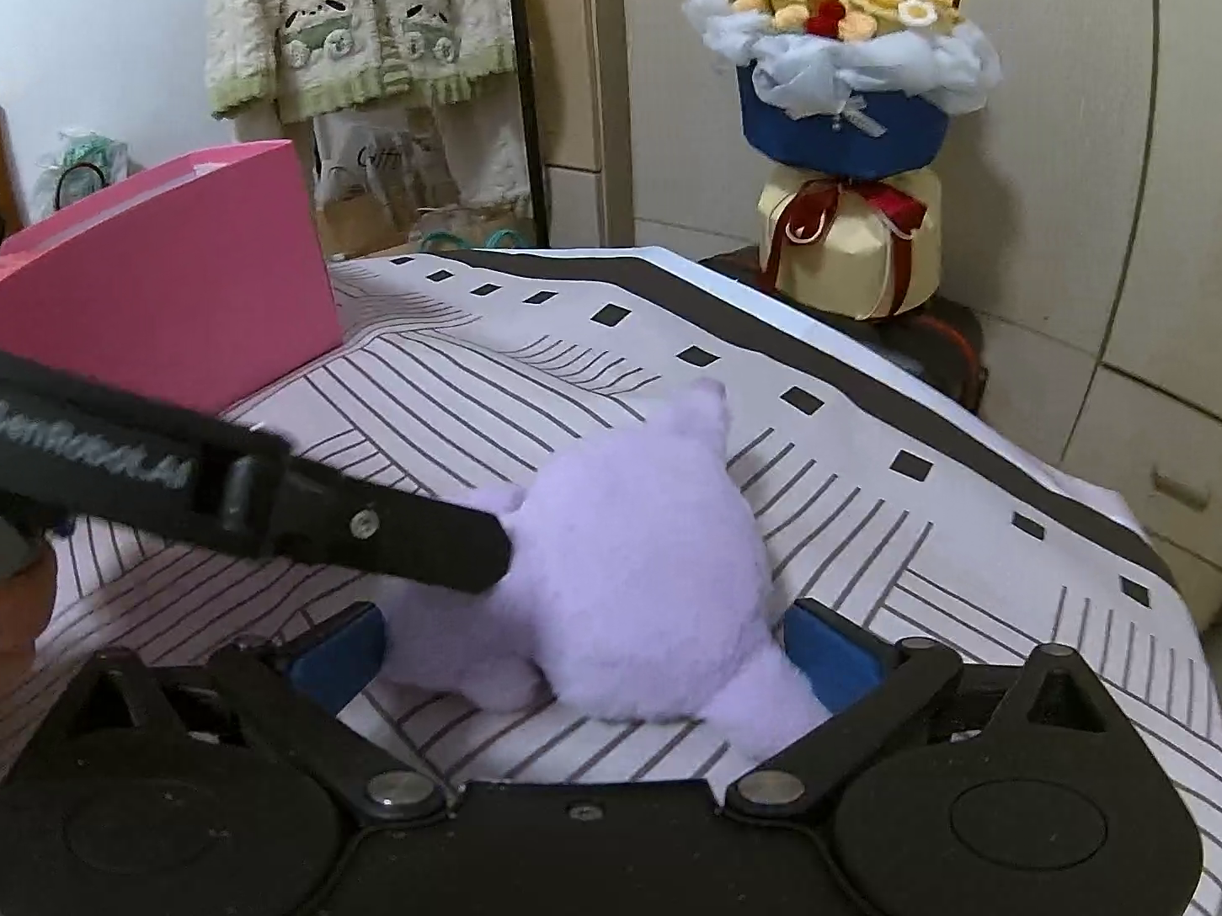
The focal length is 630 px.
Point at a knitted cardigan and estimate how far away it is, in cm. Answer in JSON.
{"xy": [295, 20], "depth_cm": 71.7}
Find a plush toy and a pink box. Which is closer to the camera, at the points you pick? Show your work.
Plush toy: at (632, 598), depth ≈ 13.2 cm
Pink box: at (182, 283), depth ≈ 22.5 cm
Compare the depths: 13.2 < 22.5
Closer to the camera: plush toy
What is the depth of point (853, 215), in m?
0.505
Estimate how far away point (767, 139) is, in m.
0.488
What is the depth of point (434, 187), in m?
1.352
